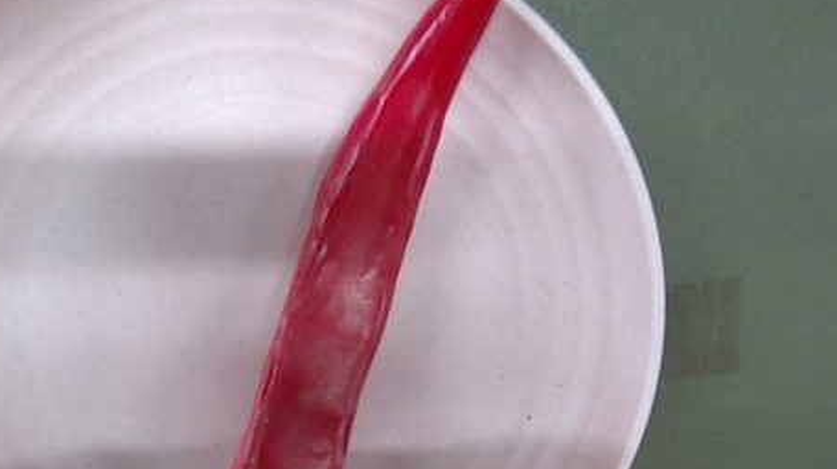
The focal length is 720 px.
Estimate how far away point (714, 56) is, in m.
0.187
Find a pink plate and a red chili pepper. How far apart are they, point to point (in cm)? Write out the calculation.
Pink plate: at (17, 300), depth ~ 18.2 cm
Red chili pepper: at (346, 300), depth ~ 17.3 cm
Difference in the image plane ~ 8.4 cm
Depth difference = 18.2 - 17.3 = 0.9 cm
Total distance = sqrt(difference in the image plane**2 + depth difference**2) = sqrt(8.4**2 + 0.9**2) = 8.4 cm
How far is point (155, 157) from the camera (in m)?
0.178
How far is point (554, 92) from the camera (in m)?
0.164
